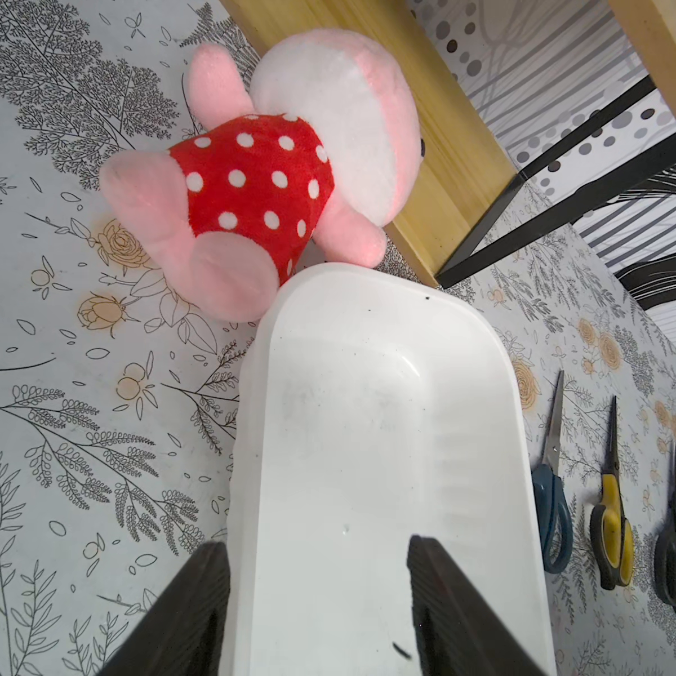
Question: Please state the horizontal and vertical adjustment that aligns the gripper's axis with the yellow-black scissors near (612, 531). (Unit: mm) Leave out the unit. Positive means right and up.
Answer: 252, -191

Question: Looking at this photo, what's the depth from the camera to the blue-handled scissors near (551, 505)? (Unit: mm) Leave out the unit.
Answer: 295

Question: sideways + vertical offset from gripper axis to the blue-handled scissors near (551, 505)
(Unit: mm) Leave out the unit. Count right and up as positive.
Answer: 185, -152

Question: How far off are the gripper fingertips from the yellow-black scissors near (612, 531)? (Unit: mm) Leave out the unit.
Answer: 352

